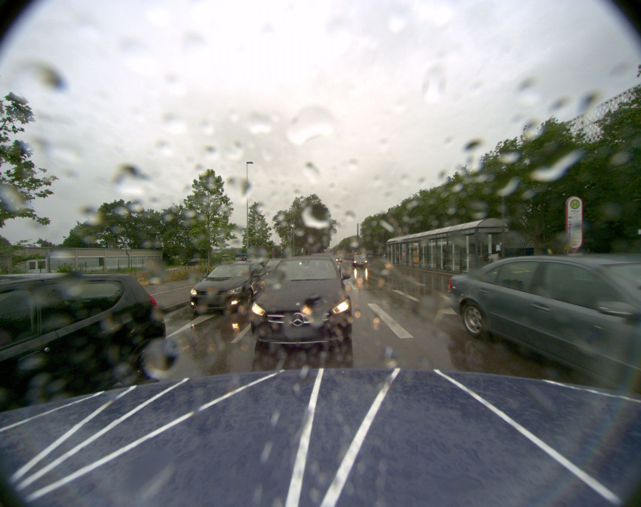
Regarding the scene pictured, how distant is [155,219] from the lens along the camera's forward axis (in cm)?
5682

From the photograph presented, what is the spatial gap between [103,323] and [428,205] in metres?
56.8

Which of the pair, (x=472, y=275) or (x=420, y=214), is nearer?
(x=472, y=275)

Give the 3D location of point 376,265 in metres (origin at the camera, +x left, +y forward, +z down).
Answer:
(-7.17, 29.46, 1.24)

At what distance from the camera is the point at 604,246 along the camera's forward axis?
3791cm

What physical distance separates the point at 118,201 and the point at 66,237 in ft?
50.6

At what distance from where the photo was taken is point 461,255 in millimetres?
13383

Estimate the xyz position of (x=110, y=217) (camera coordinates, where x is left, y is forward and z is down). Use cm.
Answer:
(4998, 5334, -915)

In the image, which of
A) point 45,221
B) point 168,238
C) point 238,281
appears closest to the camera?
point 238,281

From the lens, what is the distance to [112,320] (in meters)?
2.80

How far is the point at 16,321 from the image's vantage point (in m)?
1.86

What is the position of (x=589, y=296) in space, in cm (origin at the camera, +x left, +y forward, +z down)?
(-365, 307, 55)

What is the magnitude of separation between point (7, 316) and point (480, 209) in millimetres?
52455

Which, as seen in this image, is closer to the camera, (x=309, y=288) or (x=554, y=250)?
(x=309, y=288)

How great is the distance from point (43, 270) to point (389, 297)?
4797 cm

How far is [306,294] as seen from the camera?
3908mm

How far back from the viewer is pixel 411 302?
7.37 meters

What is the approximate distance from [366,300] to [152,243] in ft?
224

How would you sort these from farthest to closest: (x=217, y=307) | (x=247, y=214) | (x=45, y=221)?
1. (x=247, y=214)
2. (x=45, y=221)
3. (x=217, y=307)

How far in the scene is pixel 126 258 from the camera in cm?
4524

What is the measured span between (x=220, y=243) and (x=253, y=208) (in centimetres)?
1374

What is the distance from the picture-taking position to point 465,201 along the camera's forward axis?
115ft

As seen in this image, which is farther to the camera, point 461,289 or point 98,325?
point 461,289
